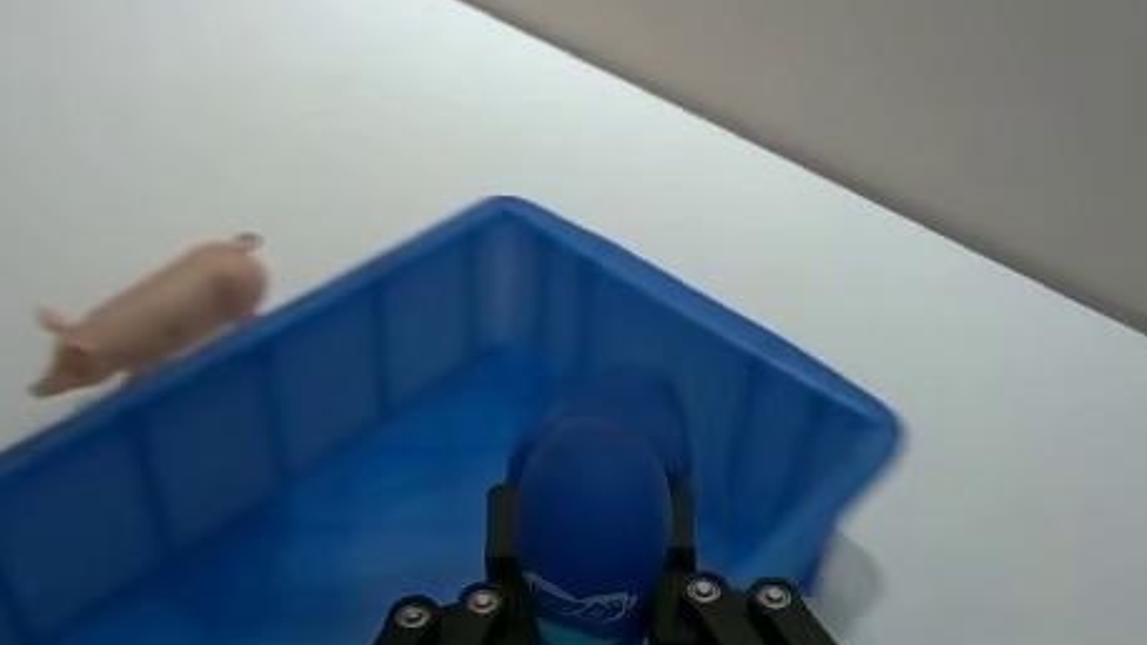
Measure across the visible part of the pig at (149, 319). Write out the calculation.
Physical size ≈ 8.3 cm
Edges: (50, 360), (264, 273)
Apparent size = sqrt((264 - 50)^2 + (360 - 273)^2) = 231 px
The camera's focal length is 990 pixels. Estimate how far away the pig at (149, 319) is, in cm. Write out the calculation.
Distance from the camera = focal length * physical size / apparent size = 990 * 8.3 / 231 = 35.6 cm
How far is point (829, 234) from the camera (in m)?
0.503
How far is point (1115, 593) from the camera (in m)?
0.343
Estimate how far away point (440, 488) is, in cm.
35.4
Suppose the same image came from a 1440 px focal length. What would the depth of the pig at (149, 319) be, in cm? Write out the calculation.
Distance from the camera = focal length * physical size / apparent size = 1440 * 8.3 / 231 = 51.7 cm
